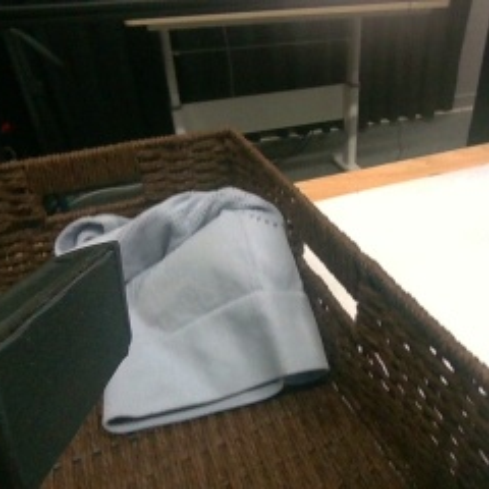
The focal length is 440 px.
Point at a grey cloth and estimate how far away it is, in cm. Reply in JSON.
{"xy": [227, 341], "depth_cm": 28.9}
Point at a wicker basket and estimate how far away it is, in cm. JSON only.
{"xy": [410, 420], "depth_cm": 21.9}
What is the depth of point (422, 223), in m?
0.489
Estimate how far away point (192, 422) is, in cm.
27.6
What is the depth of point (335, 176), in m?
0.642
